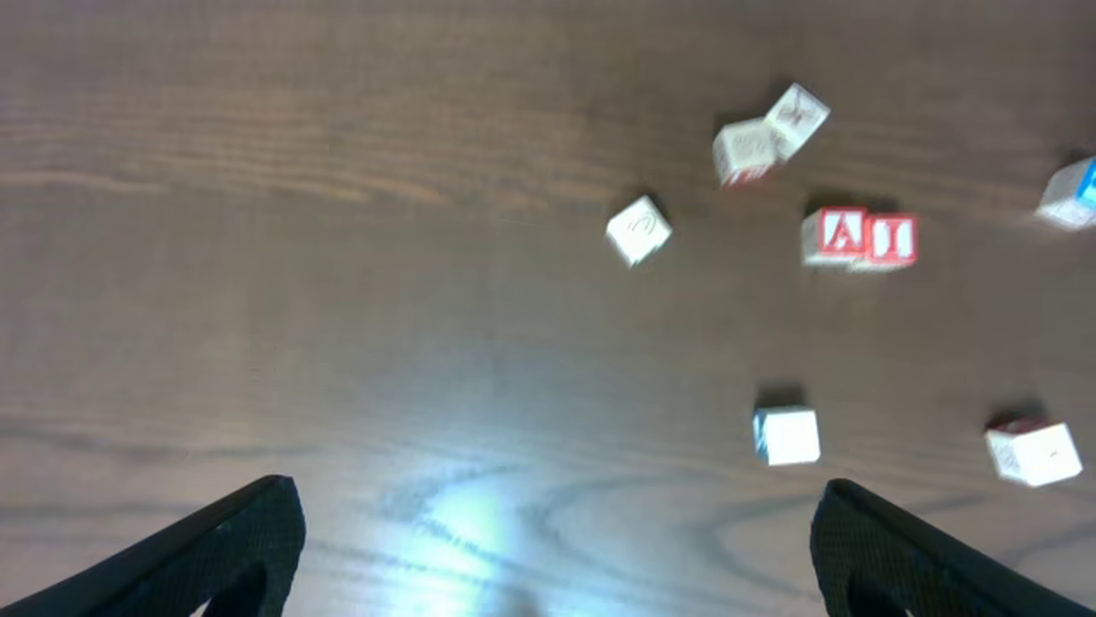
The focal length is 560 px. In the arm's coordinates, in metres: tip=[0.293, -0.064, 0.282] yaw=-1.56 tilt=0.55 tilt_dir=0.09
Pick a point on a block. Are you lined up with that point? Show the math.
Block: at (637, 230)
Where the gripper would land: (568, 397)
Offset right in the picture ≈ 0.044 m
Offset up in the picture ≈ 0.110 m
Picture right, in the arm's axes = (cos(yaw), sin(yaw)) = (cos(-1.56), sin(-1.56)) = (0.011, -1.000)
Picture up, in the arm's axes = (-sin(yaw), cos(yaw)) = (1.000, 0.011)
Move = offset right × picture right + offset up × picture up = 0.044 × (0.011, -1.000) + 0.110 × (1.000, 0.011) = (0.110, -0.043) m
New position = tip + move = (0.293, -0.064) + (0.110, -0.043) = (0.403, -0.107) m
Distance to move = √(0.110² + (-0.043)²) = 0.118 m
Lined up (within 0.02 m)? 0.118 ≥ 0.02, so no
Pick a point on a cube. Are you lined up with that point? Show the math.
Cube: at (1033, 451)
Where the gripper would land: (568, 397)
Offset right in the picture ≈ 0.285 m
Offset up in the picture ≈ -0.026 m
Picture right, in the arm's axes = (cos(yaw), sin(yaw)) = (cos(-1.56), sin(-1.56)) = (0.011, -1.000)
Picture up, in the arm's axes = (-sin(yaw), cos(yaw)) = (1.000, 0.011)
Move = offset right × picture right + offset up × picture up = 0.285 × (0.011, -1.000) + (-0.026) × (1.000, 0.011) = (-0.023, -0.285) m
New position = tip + move = (0.293, -0.064) + (-0.023, -0.285) = (0.270, -0.349) m
Distance to move = √((-0.023)² + (-0.285)²) = 0.286 m
Lined up (within 0.02 m)? 0.286 ≥ 0.02, so no
